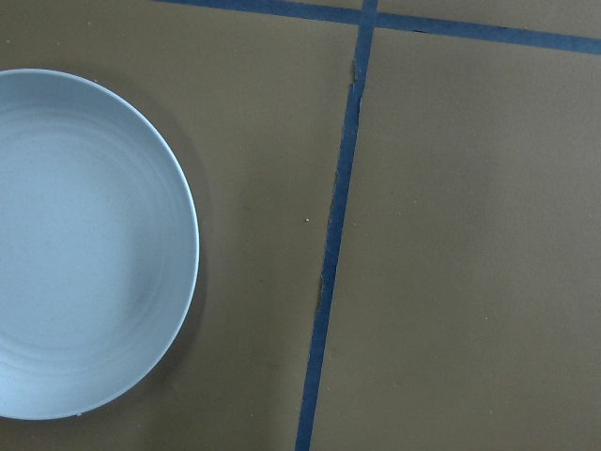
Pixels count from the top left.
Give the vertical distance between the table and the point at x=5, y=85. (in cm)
Around 2.4 centimetres.
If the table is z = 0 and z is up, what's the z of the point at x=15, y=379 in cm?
Around 1.7 centimetres.
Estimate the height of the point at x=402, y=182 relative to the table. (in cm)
Around 0.0 centimetres.
